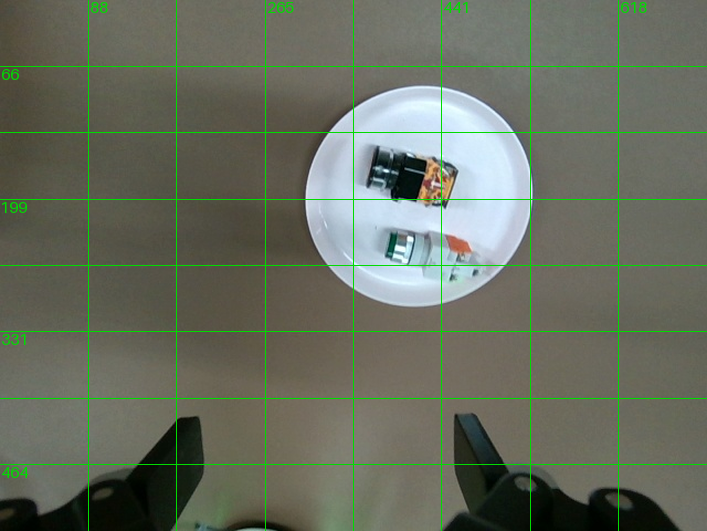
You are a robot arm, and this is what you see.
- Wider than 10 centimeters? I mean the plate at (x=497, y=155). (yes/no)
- yes
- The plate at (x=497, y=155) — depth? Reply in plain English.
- The depth of the plate at (x=497, y=155) is 34.0 centimeters.
